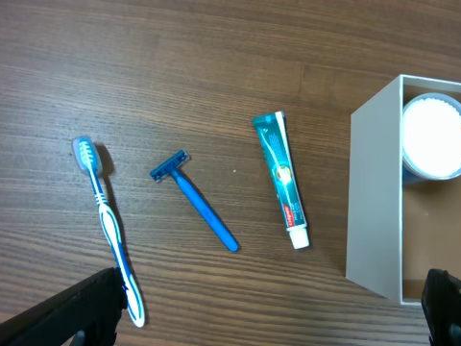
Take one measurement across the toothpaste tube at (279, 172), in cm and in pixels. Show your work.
Actual size ≈ 14.2 cm
Endpoints: (267, 114), (295, 248)
Apparent size = √((295 − 267)² + (248 − 114)²) = 137 px
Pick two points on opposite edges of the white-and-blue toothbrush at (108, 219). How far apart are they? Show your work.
Actual size ≈ 18.4 cm
Endpoints: (80, 136), (144, 323)
Apparent size = √((144 − 80)² + (323 − 136)²) = 198 px
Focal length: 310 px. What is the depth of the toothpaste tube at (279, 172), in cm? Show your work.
Depth = focal length × actual size ÷ apparent size = 310 × 14.2 ÷ 137 = 32.1 cm
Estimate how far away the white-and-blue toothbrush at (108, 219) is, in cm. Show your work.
Depth = focal length × actual size ÷ apparent size = 310 × 18.4 ÷ 198 = 28.8 cm
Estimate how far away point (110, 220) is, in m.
0.292
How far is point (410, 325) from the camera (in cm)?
33.4
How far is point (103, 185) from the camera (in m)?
0.306
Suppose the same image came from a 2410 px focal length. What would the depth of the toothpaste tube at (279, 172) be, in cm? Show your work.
Depth = focal length × actual size ÷ apparent size = 2410 × 14.2 ÷ 137 = 249.8 cm
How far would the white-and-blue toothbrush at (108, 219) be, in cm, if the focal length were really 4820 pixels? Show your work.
Depth = focal length × actual size ÷ apparent size = 4820 × 18.4 ÷ 198 = 447.9 cm
